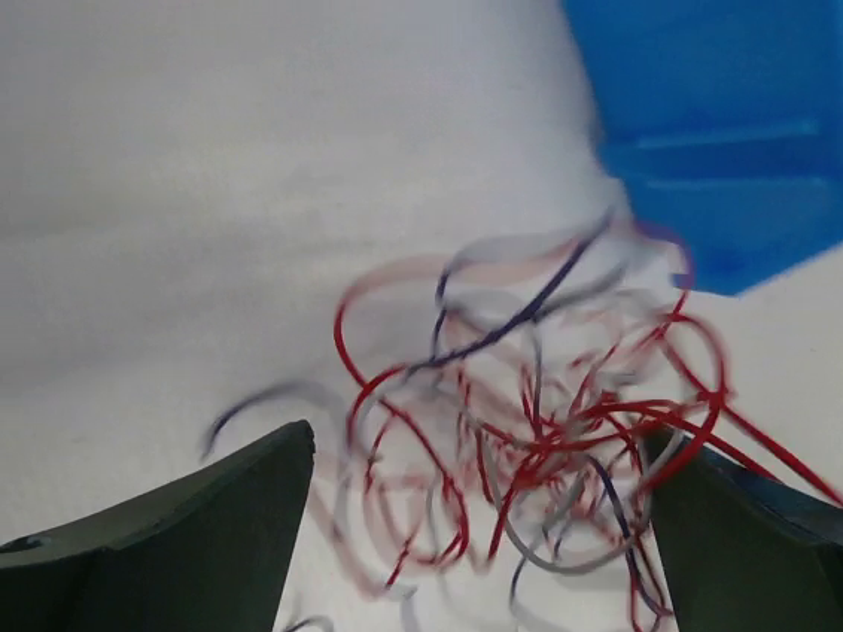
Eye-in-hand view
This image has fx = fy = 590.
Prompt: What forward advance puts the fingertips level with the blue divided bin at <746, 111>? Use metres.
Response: Moving straight along its axis, the tool tip reaches the level of the blue divided bin at <746, 111> after 0.111 metres.

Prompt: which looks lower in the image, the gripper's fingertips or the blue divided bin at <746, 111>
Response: The gripper's fingertips are lower in the image.

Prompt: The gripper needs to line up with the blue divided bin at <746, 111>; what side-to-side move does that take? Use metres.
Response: Measured left/right from the fingertips, the blue divided bin at <746, 111> sits 0.092 metres to the right.

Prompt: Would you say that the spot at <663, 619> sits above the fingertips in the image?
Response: No.

